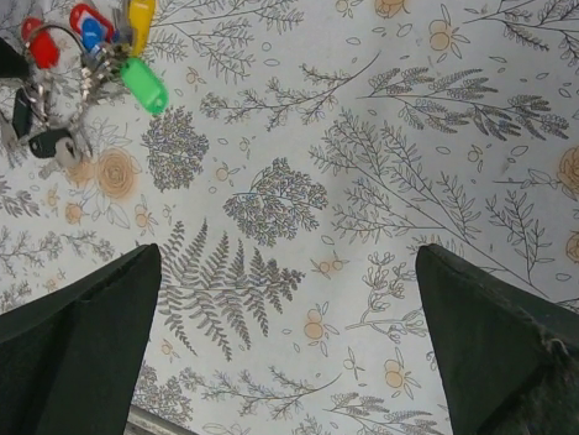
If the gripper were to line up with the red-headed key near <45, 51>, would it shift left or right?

left

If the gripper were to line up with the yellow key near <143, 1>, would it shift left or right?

left

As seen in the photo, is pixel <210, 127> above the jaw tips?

yes

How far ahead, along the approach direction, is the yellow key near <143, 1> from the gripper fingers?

24.6 cm

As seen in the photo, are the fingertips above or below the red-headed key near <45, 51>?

below

